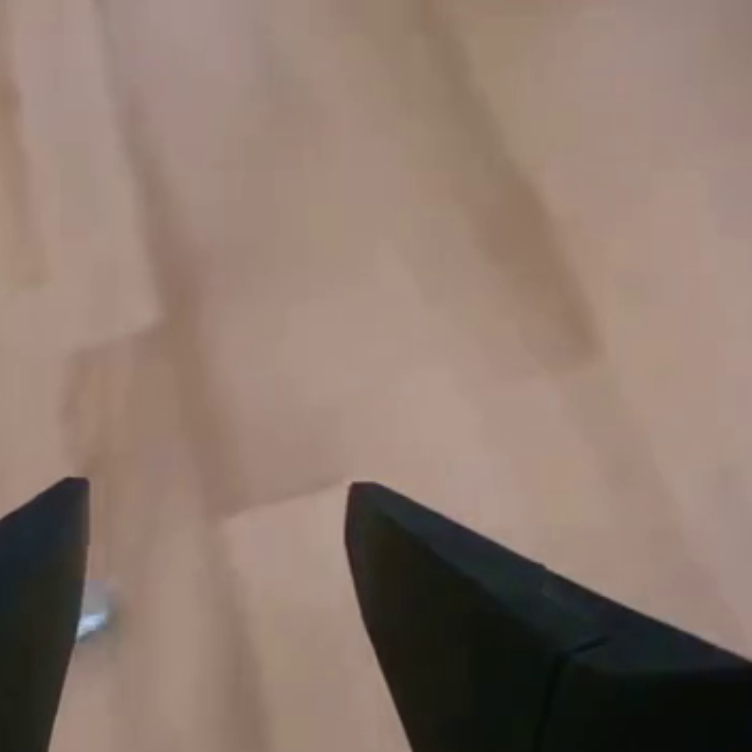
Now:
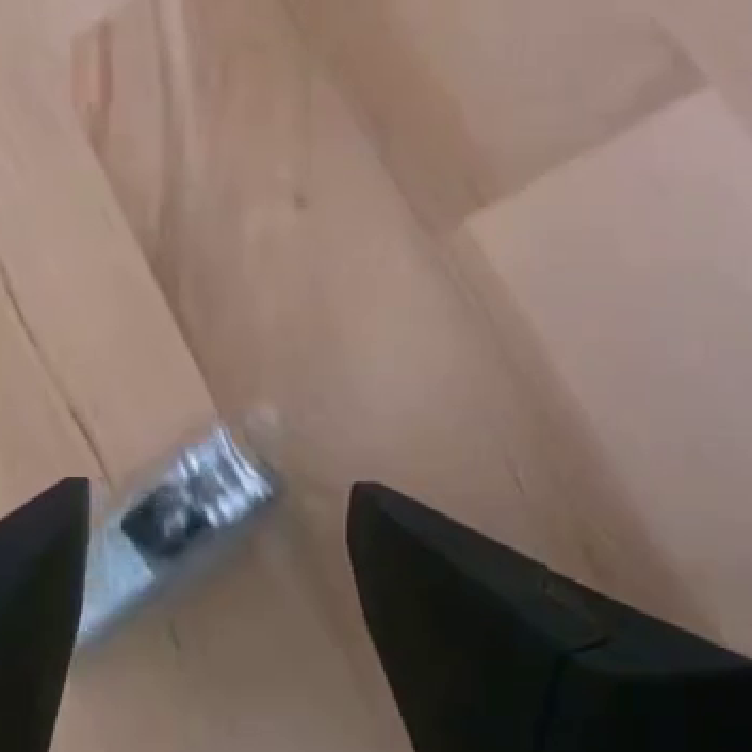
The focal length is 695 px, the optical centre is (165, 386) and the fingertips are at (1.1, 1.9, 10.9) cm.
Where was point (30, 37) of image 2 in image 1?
[48, 340]
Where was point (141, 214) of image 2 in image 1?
[78, 457]
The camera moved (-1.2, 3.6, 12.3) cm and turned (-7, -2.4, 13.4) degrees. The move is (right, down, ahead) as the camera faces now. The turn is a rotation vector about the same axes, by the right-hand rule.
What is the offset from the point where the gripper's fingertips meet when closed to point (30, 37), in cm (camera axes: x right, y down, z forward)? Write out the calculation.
Same point in image 1: (48, 340)
Lens distortion: small
With the camera's turn undone = (48, 340) rotated by (7, 2.4, -13.4) degrees = (59, 280)
Shift in y = 280 − 37 = 243 px
Pixels from centre = 280 − 386 = -106 px
Depth = (focal length × move down − pixels from centre × move ahead) / shift = (695 × 3.6 − (-106) × 12.3) / 243 = (2502 − (-1303.8)) / 243 = 3805.8 / 243 = 15.7 cm
Right of the camera = (x − centre x) × depth / focal length = (30 − 165) × 15.7 / 695 = -3.0 cm
Down from the camera = (y − centre y) × depth / focal length = (37 − 386) × 15.7 / 695 = -7.9 cm
Offset = (right, down, depth) − fingertips = (-3.0, -7.9, 15.7) − (1.1, 1.9, 10.9) = (-4.1, -9.8, 4.8) cm
Between the fingers? no
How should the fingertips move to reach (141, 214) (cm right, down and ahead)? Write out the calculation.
Same point in image 1: (78, 457)
Lens distortion: small
With the camera's turn undone = (78, 457) rotated by (7, 2.4, -13.4) degrees = (116, 387)
Shift in y = 387 − 214 = 173 px
Pixels from centre = 387 − 386 = 1 px
Depth = (focal length × move down − pixels from centre × move ahead) / shift = (695 × 3.6 − 1 × 12.3) / 173 = (2502 − 12.3) / 173 = 2489.7 / 173 = 14.4 cm
Right of the camera = (x − centre x) × depth / focal length = (141 − 165) × 14.4 / 695 = -0.5 cm
Down from the camera = (y − centre y) × depth / focal length = (214 − 386) × 14.4 / 695 = -3.6 cm
Offset = (right, down, depth) − fingertips = (-0.5, -3.6, 14.4) − (1.1, 1.9, 10.9) = (-1.6, -5.5, 3.5) cm
Between the fingers? no
